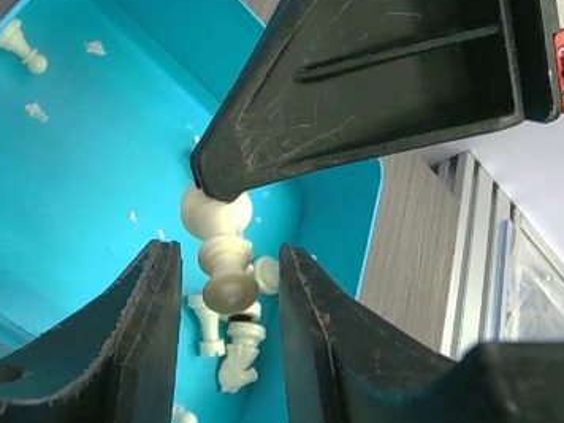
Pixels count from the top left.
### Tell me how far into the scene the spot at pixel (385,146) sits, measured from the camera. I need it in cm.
roughly 15.6 cm

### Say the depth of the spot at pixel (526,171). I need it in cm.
roughly 54.9 cm

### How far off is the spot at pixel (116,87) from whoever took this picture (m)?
roughly 0.288 m

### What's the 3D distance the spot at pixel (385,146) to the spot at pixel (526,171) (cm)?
roughly 43.5 cm

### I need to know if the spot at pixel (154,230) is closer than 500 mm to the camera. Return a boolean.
true

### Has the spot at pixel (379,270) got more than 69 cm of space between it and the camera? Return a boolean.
false

